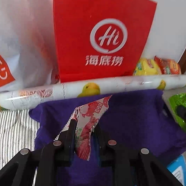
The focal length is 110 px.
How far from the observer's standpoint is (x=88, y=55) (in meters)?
0.235

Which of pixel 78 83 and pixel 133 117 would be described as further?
pixel 133 117

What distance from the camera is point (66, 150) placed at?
6.7 cm

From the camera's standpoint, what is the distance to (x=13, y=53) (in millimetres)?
148

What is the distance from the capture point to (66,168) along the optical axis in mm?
161

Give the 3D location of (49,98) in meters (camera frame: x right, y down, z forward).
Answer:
(-0.092, 0.010, 0.214)

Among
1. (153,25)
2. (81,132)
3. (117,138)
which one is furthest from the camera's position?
(153,25)

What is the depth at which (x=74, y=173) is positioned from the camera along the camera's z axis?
6.18 inches

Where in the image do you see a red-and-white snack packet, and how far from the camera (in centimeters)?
[88,127], 9.5 centimeters

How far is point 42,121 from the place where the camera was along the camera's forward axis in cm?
18.3

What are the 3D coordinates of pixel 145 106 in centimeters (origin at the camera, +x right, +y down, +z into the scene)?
(15.2, 3.8, 28.4)

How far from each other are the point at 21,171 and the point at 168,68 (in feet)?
1.832

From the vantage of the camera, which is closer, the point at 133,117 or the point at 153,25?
the point at 133,117

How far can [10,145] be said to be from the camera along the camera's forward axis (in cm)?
16.7

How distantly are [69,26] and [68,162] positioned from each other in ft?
0.677

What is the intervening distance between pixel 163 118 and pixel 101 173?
0.226 metres

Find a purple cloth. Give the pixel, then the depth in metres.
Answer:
(134, 122), 0.249 metres

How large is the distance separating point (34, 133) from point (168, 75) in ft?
1.482

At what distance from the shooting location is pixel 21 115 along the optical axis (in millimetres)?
222
